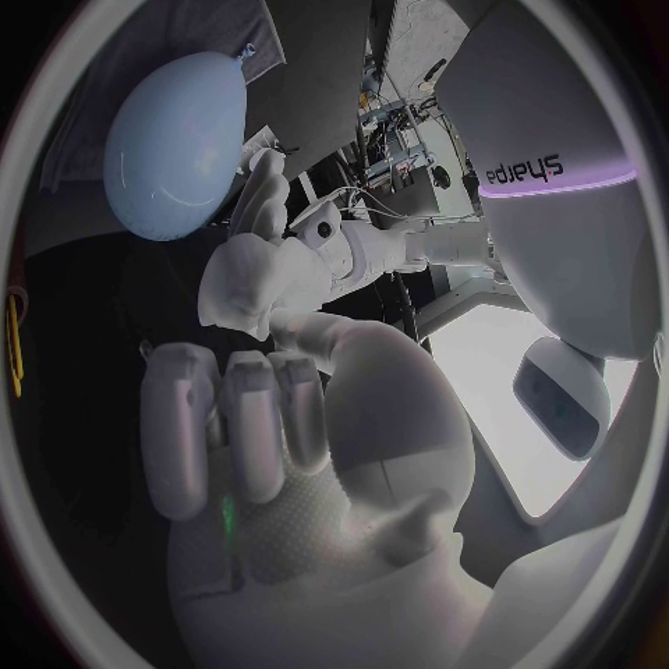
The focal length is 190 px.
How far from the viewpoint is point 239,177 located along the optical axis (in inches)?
16.69

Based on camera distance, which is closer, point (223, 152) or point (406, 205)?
point (223, 152)

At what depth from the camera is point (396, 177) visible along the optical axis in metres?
1.280

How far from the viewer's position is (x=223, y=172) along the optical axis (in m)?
0.164

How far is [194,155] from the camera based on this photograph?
121 millimetres

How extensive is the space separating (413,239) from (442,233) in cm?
7.9

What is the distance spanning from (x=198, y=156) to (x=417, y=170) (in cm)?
168.7

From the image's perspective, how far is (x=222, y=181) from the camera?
0.172 m

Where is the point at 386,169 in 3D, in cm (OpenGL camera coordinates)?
(44.6, 102.5, -120.0)

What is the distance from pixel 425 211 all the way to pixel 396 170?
35.8 centimetres

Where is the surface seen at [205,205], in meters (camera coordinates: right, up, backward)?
(-0.146, 0.121, -0.171)

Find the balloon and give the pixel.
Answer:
(173, 127)

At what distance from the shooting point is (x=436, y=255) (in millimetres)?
418

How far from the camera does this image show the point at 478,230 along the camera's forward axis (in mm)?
335

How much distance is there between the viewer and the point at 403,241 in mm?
422
